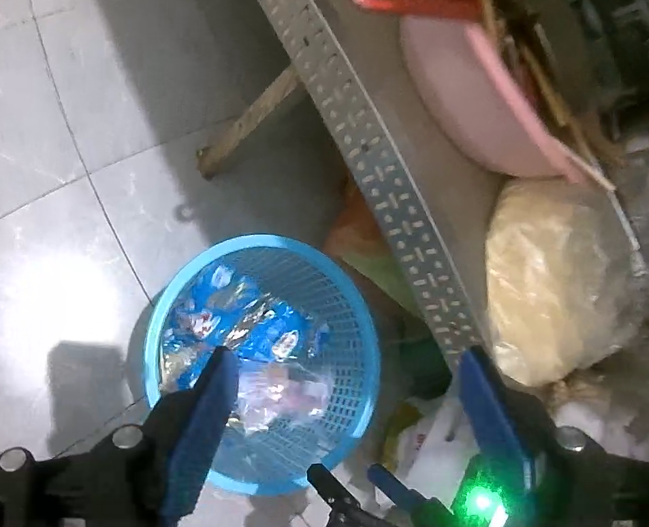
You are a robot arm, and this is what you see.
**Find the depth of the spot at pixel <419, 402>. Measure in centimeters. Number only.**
71.7

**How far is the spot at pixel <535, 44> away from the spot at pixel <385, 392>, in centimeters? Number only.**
58.7

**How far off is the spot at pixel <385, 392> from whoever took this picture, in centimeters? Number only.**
69.5

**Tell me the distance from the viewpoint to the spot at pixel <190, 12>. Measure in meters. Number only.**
0.596

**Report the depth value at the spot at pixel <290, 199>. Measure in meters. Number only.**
0.655

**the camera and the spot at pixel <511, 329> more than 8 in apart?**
Yes

